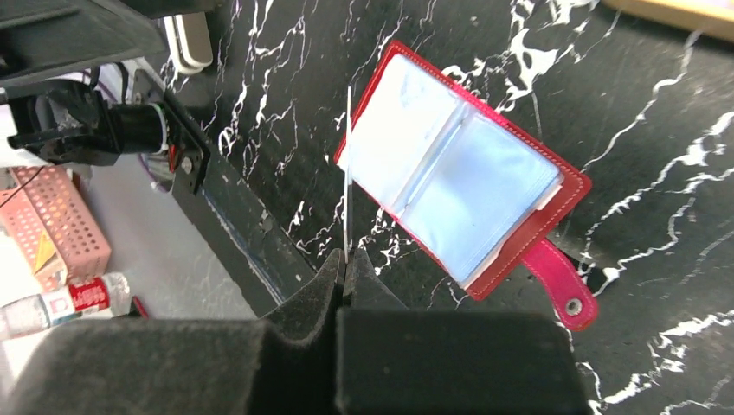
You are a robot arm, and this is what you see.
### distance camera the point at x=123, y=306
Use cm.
around 70.9 cm

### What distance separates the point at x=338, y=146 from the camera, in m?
around 0.311 m

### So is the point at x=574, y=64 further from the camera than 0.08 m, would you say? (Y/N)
Y

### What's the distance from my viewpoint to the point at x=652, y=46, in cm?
around 17.5 cm

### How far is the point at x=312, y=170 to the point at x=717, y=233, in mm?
around 270 mm

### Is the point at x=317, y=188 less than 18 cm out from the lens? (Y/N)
N

